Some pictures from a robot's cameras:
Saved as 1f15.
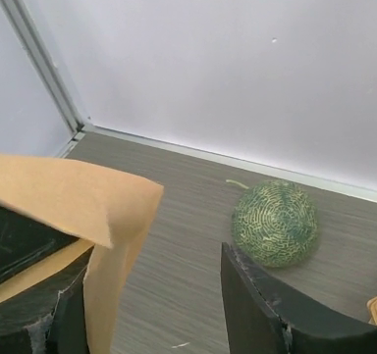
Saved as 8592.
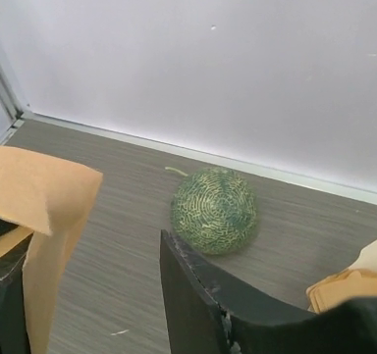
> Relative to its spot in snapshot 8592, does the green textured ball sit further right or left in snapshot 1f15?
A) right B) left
A)
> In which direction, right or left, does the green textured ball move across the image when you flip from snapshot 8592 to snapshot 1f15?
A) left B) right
B)
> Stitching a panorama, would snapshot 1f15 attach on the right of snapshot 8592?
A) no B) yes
A)
